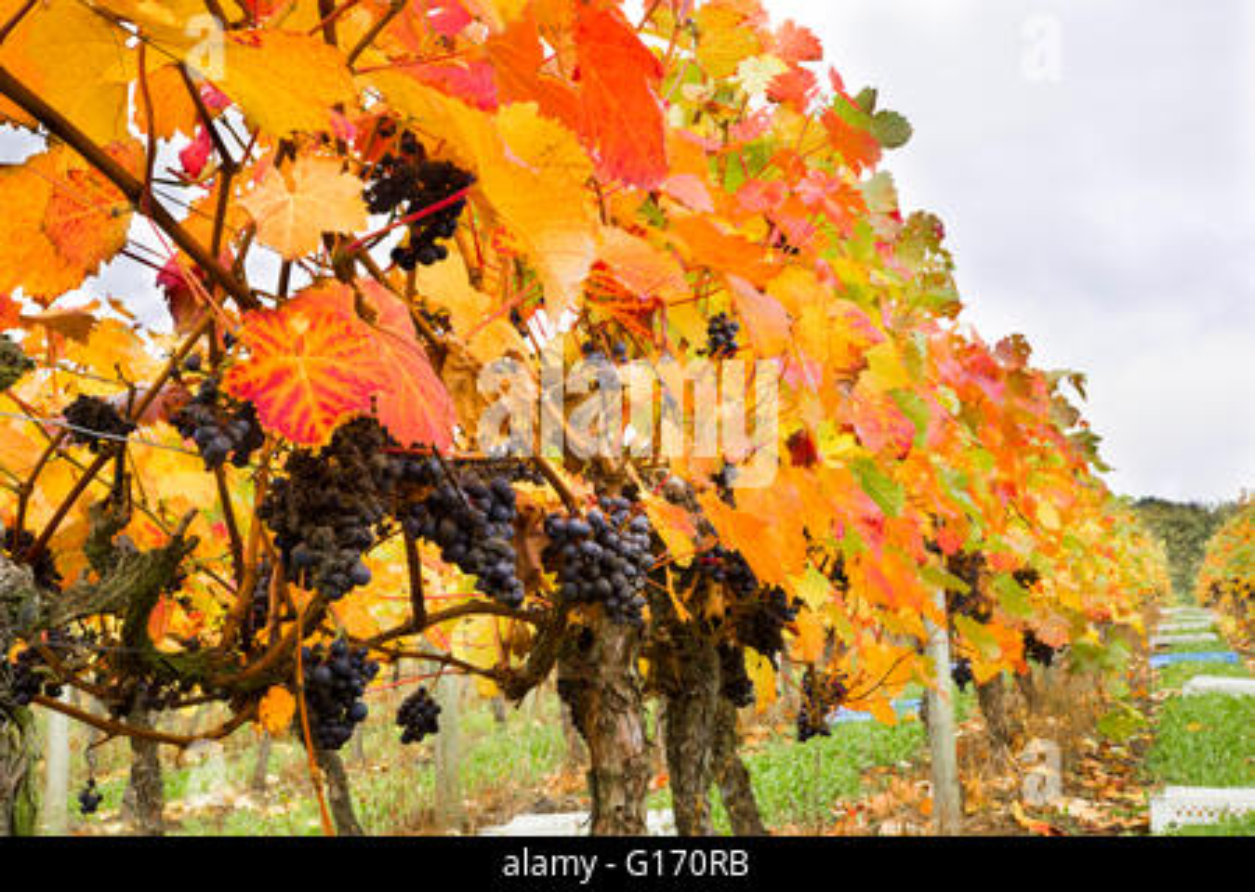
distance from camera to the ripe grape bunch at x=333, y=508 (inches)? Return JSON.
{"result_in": 33.9}
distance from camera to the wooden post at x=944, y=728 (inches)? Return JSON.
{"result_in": 130.9}
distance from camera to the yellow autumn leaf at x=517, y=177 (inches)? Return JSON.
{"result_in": 30.5}
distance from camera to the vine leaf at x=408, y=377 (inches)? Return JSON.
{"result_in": 31.2}
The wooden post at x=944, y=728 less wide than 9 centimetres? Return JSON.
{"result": true}
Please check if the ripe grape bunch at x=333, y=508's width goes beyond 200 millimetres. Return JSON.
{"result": false}
